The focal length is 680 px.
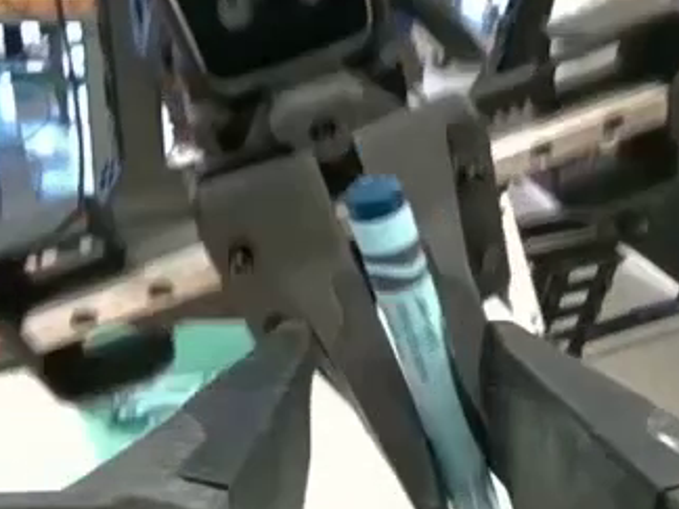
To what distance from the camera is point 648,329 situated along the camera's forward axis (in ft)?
7.050

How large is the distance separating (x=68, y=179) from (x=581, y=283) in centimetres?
166.8

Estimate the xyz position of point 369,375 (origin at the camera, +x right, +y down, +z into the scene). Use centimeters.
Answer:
(0.6, 2.4, 13.3)

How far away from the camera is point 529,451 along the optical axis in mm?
87

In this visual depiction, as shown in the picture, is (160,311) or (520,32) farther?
(520,32)

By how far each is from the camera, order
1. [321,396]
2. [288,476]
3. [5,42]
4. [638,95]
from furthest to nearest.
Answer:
[5,42]
[321,396]
[638,95]
[288,476]

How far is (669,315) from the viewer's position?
7.217ft

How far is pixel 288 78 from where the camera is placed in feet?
0.578

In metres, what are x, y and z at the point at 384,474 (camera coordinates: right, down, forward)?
(0.037, 0.180, 0.561)

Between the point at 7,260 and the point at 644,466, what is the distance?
157 mm

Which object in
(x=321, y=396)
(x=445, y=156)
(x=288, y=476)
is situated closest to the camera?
(x=288, y=476)

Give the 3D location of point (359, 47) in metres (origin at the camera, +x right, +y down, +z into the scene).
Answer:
(0.005, -0.055, 0.178)

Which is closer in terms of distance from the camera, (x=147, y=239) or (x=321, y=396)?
(x=147, y=239)

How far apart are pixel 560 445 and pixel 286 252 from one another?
0.089 metres

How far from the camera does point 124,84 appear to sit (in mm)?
525

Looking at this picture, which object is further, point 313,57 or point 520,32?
point 520,32

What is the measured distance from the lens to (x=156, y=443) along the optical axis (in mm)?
68

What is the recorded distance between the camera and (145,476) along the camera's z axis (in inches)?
2.40

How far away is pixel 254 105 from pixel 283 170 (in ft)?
0.091

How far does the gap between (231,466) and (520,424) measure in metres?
0.042

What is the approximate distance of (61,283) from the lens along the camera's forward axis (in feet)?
0.597

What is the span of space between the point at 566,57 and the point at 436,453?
0.113m

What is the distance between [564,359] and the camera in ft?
0.298
